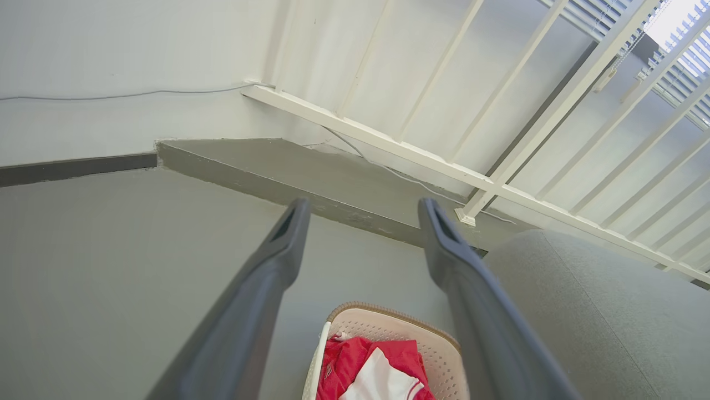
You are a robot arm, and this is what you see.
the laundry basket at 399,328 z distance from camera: 51 cm
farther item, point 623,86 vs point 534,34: point 623,86
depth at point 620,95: 88 cm
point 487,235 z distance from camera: 101 cm
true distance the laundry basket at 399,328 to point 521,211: 101 cm
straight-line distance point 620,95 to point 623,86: 3 cm
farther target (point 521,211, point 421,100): point 521,211
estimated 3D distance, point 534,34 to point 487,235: 66 cm
